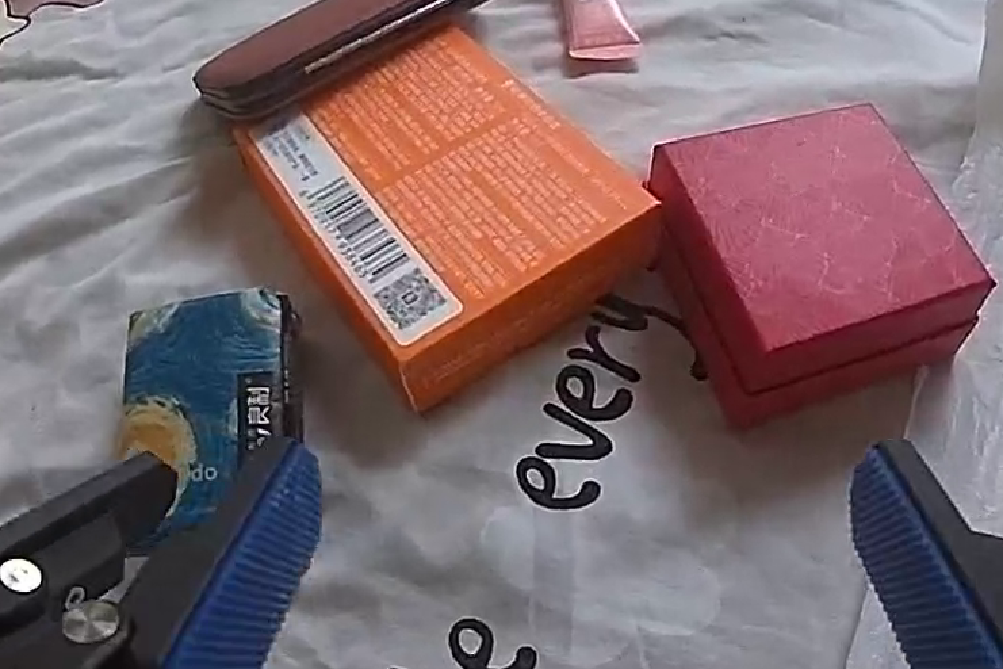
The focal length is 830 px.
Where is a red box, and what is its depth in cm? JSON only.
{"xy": [819, 262], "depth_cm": 18.9}
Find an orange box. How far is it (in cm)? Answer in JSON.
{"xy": [443, 201], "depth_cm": 20.4}
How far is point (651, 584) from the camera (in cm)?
17.6
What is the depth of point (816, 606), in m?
0.173
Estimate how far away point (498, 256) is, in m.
0.193
